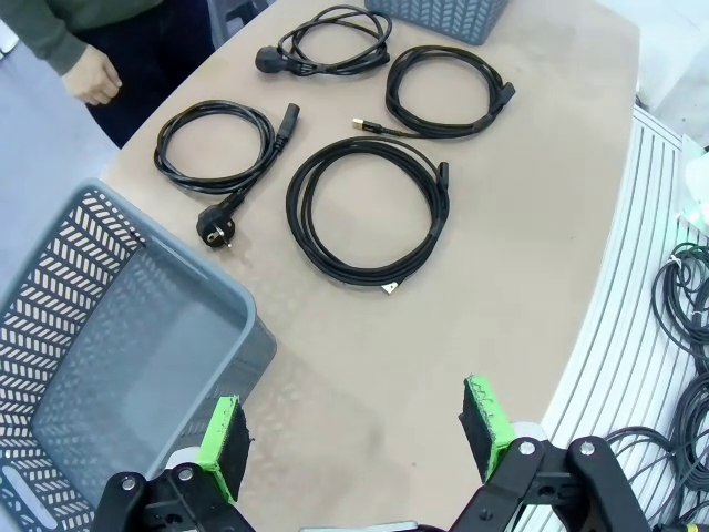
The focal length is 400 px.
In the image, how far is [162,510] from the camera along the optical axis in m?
0.082

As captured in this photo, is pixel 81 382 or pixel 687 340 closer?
pixel 81 382

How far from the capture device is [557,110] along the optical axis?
469 millimetres

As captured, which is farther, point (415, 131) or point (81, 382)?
point (415, 131)

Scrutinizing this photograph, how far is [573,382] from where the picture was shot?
51.2 centimetres

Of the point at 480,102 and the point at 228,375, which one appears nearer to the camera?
the point at 228,375

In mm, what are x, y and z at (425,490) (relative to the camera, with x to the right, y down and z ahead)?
(60, 190, 338)

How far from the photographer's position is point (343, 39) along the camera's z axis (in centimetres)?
49.8

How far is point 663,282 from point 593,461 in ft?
2.189

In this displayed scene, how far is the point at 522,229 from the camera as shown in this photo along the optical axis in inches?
16.30

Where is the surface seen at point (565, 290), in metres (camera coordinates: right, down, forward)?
(0.221, 0.004, 0.394)

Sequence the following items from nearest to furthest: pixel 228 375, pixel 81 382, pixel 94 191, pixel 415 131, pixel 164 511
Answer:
pixel 164 511, pixel 228 375, pixel 94 191, pixel 81 382, pixel 415 131

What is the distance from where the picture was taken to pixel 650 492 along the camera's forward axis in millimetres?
455

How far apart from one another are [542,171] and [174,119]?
0.467 meters

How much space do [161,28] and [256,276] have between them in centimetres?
58.7

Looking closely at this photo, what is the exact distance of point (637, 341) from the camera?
1.740 ft

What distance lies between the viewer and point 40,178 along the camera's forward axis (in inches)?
54.32

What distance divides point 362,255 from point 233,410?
0.296 meters

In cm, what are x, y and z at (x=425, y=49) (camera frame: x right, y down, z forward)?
(8.8, -32.3, 47.4)

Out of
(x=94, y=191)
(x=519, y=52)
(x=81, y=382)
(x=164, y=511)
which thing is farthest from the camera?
(x=519, y=52)

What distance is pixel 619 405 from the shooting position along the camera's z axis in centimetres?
50.3

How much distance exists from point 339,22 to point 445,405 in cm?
53.7

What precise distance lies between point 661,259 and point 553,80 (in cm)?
36.8
